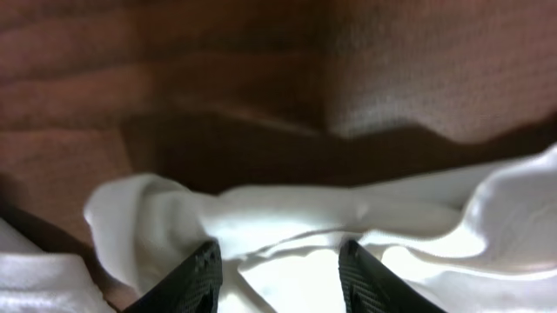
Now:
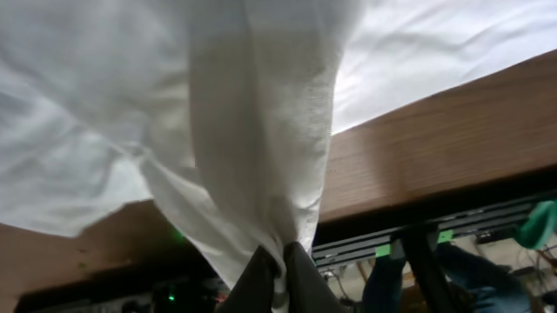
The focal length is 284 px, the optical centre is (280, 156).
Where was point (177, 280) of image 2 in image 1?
out of view
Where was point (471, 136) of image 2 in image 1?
out of view
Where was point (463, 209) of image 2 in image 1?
out of view
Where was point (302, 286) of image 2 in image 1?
on the gripper
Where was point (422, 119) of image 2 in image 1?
out of view
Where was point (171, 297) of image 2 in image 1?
out of view
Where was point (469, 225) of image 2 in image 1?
out of view
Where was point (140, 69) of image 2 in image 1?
out of view
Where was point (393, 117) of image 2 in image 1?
out of view
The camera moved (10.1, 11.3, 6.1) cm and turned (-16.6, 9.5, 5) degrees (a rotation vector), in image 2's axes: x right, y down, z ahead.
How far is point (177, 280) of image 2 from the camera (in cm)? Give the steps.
Same point in image 1: out of view, so can't triangulate
Depth by eye ≈ 29.3 cm
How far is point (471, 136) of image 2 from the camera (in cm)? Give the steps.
Same point in image 1: out of view, so can't triangulate
Depth by eye ≈ 21.3 cm
